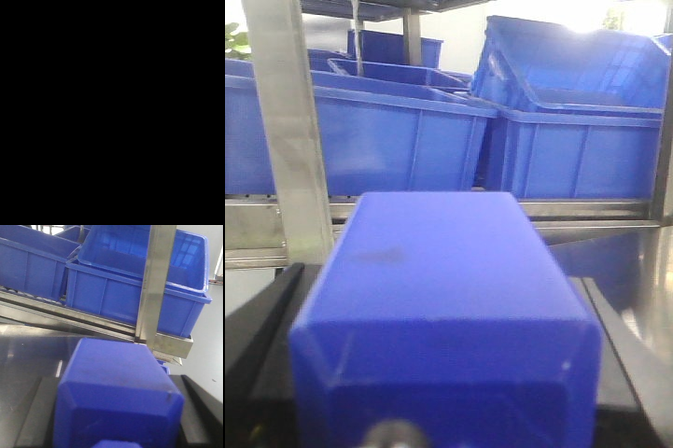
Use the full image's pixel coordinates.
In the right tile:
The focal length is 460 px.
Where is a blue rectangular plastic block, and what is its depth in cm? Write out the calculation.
Location: (447, 318)
Edge pixels: (296, 319), (595, 319)
Size in the image = 595 - 296 = 299 px
Actual size ≈ 4.4 cm
Depth = focal length × actual size / size in the image = 460 × 4.4 / 299 = 6.8 cm
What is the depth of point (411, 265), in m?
0.087
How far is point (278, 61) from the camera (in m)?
0.545
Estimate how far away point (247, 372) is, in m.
0.077
